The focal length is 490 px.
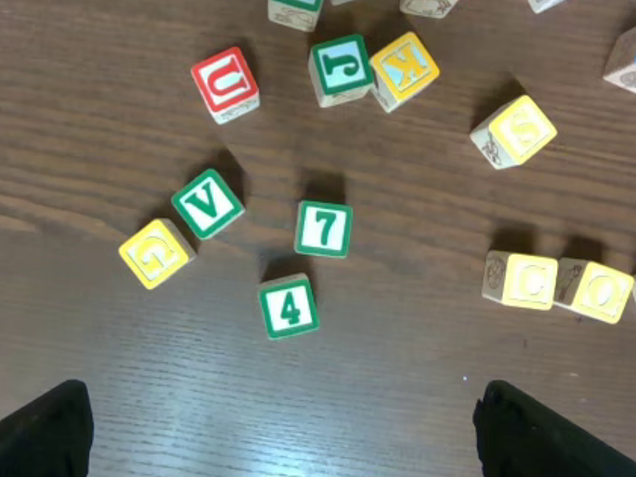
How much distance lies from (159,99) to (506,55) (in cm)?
22.1

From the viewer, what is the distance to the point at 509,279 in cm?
29.2

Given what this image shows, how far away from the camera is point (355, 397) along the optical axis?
0.317m

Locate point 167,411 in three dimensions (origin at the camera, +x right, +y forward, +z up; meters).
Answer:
(-0.096, 0.307, -0.110)

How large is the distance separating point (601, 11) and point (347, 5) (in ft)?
0.533

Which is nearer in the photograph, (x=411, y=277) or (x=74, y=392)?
(x=74, y=392)

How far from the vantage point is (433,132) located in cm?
31.7

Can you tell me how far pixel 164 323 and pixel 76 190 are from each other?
10.0 cm

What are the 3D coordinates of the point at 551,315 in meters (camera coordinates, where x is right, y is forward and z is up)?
(0.149, 0.327, -0.050)

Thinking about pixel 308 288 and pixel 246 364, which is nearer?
pixel 308 288

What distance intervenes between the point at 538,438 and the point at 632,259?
0.308 meters

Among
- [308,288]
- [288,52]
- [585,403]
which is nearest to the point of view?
[308,288]

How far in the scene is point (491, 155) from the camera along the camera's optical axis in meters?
0.311

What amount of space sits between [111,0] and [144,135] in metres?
0.087

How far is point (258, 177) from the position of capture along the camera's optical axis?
1.009 ft

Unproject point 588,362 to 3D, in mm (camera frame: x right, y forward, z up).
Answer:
(174, 330, -80)

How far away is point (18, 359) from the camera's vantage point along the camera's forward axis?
0.297 metres

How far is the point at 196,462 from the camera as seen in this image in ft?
1.015

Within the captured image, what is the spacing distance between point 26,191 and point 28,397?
13.1cm

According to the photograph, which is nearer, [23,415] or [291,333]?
[23,415]

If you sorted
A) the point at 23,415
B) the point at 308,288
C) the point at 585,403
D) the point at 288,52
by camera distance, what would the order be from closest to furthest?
1. the point at 23,415
2. the point at 308,288
3. the point at 288,52
4. the point at 585,403

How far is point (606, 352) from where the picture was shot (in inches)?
13.04

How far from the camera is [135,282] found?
303 mm
